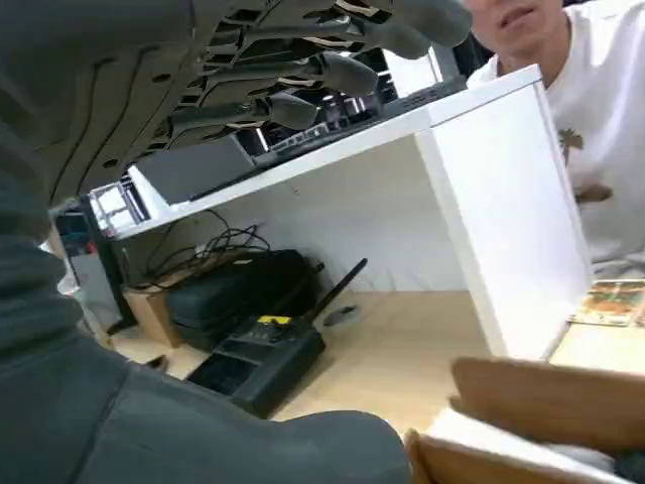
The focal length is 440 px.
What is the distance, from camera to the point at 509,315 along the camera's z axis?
35.3 cm

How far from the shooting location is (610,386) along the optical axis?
143mm

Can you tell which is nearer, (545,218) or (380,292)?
(545,218)

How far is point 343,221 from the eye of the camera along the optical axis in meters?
0.71

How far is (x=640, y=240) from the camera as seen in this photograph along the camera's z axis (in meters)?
0.70

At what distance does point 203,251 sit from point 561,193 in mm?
793

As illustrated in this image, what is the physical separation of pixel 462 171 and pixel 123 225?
0.88 metres

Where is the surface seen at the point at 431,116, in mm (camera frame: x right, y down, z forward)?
(79, -90, 309)

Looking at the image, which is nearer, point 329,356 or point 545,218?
point 545,218

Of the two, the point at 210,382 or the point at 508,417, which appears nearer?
the point at 508,417

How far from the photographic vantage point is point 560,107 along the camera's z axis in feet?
2.23

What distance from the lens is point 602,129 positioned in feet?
2.14

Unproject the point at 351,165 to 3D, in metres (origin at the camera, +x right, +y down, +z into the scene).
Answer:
(0.044, -0.114, 0.655)

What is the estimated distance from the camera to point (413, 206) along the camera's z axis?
61.2cm

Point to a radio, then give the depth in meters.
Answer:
(259, 354), 0.549 meters

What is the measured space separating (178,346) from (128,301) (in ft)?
0.79

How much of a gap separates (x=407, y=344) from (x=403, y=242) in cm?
17.7

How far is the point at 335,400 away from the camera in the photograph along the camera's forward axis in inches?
18.66
